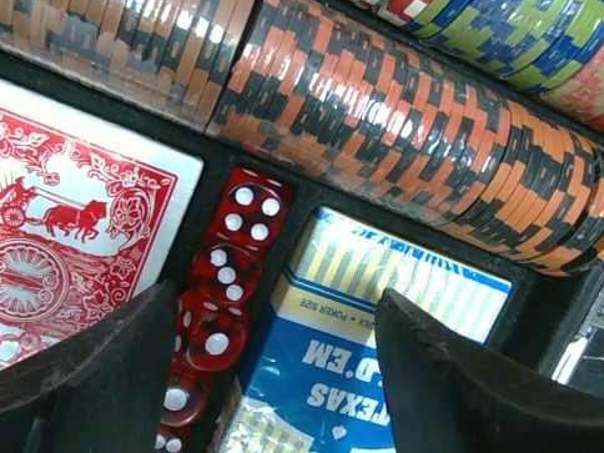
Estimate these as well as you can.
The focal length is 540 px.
The estimated depth of the spot at (x=463, y=217) from the camera is 139 mm.
Of the spot at (x=353, y=122) and the spot at (x=31, y=402), the one in front from the camera's view is the spot at (x=31, y=402).
The range from the camera to the red card deck @ (x=29, y=228) is 132 mm.
Of the spot at (x=29, y=77) and the spot at (x=418, y=230), the shallower in depth is the spot at (x=29, y=77).
The z-distance from the camera to the spot at (x=419, y=182) is 131 mm.
The z-distance from the camera to the spot at (x=301, y=104) is 118 mm.
